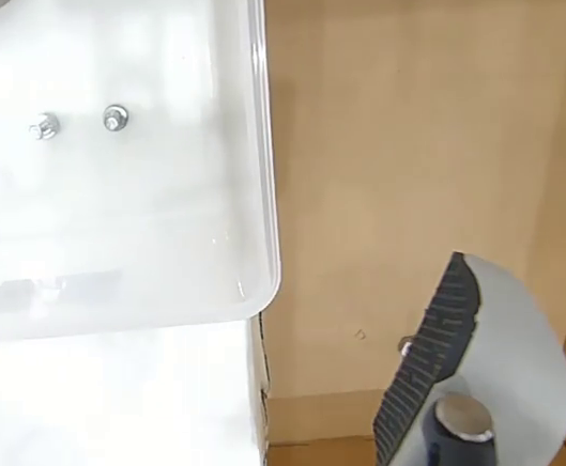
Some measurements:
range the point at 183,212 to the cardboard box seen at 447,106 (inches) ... 5.9
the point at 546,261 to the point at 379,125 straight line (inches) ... 5.4
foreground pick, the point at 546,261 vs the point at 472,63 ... point at 472,63
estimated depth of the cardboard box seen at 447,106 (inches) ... 11.2
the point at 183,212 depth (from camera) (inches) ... 11.1
